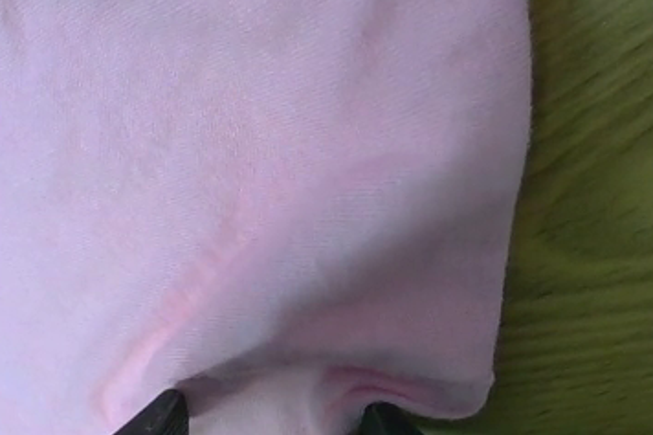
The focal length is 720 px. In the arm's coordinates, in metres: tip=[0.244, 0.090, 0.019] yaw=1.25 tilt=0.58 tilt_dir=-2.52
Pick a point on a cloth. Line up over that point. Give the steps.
Cloth: pixel (77, 140)
Going straight down, the gripper lands at: (285, 389)
Offset right in the image ≈ -0.049 m
Offset up in the image ≈ 0.048 m
Image right, in the arm's axes = (cos(yaw), sin(yaw)) = (cos(1.25), sin(1.25)) = (0.315, 0.949)
Image up, in the arm's axes = (-sin(yaw), cos(yaw)) = (-0.949, 0.315)
Move = offset right * image right + offset up * image up = -0.049 * (0.315, 0.949) + 0.048 * (-0.949, 0.315) = (-0.061, -0.031) m
Target = tip + move = (0.244, 0.090) + (-0.061, -0.031) = (0.183, 0.059) m
Length of the move = sqrt((-0.061)^2 + (-0.031)^2) = 0.068 m
Lined up to begin with (within 0.02 m)? 0.068 >= 0.02, so no
